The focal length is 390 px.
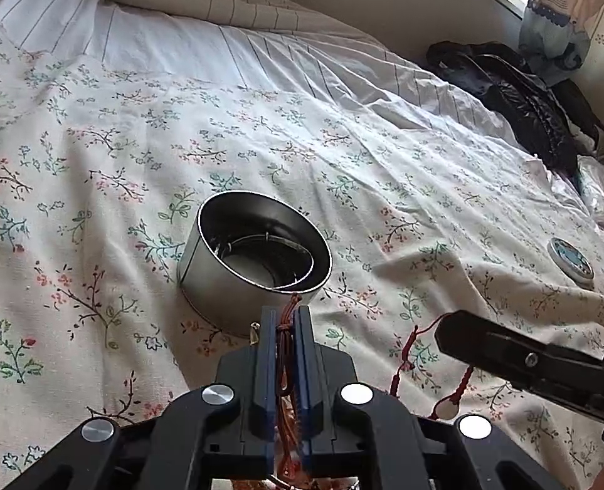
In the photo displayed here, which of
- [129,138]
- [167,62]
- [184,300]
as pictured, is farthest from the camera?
[167,62]

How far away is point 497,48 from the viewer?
3.495 ft

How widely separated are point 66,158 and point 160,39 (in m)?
0.425

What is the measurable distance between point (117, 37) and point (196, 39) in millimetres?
157

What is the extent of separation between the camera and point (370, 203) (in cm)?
40.5

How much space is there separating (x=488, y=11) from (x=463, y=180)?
1055 mm

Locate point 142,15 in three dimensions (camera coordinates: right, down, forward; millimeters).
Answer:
(-336, -490, 670)

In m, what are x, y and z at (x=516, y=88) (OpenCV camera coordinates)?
(0.650, -0.454, 0.958)

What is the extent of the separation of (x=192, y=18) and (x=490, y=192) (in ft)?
2.379

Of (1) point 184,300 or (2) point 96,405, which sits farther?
(1) point 184,300

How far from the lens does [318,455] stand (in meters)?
0.069

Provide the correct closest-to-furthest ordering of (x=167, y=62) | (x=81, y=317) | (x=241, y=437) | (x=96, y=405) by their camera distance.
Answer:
(x=241, y=437) → (x=96, y=405) → (x=81, y=317) → (x=167, y=62)

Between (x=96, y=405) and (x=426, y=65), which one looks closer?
(x=96, y=405)

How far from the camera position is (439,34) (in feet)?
3.795

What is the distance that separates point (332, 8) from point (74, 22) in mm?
780

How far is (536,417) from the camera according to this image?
24.8 centimetres

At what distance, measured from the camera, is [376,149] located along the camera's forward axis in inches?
21.34

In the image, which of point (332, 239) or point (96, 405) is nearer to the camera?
point (96, 405)

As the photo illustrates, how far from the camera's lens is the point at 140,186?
31.2 centimetres

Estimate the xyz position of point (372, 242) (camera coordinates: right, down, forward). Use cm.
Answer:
(7.0, -0.2, 37.9)

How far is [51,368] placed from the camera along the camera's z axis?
175 millimetres

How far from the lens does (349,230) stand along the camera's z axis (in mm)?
382

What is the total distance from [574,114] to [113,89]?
5.080 feet
